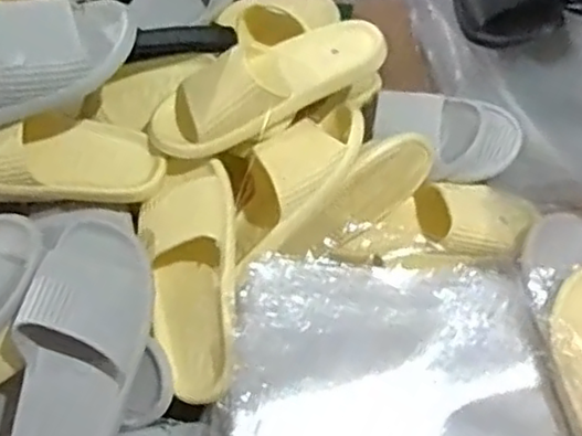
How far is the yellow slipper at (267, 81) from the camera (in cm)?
80.0
